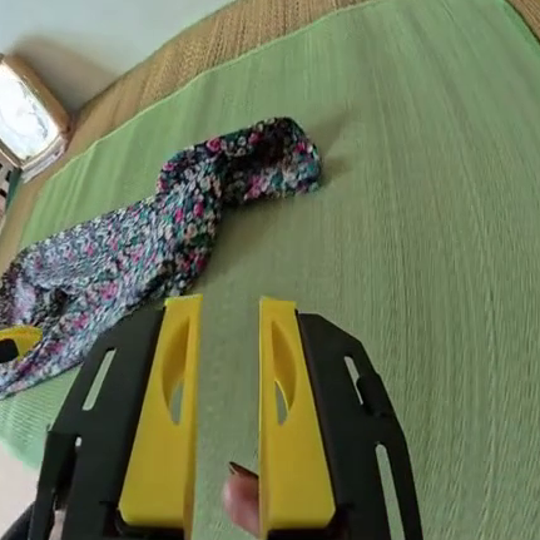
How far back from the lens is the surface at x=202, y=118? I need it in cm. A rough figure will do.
around 49 cm

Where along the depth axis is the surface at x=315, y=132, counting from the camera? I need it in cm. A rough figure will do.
around 36 cm

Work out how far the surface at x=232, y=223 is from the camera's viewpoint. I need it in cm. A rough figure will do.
around 36 cm

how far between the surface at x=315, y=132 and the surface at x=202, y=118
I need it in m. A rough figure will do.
around 0.21 m

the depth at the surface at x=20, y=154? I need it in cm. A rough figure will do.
around 93 cm

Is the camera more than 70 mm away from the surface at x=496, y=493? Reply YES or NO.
YES

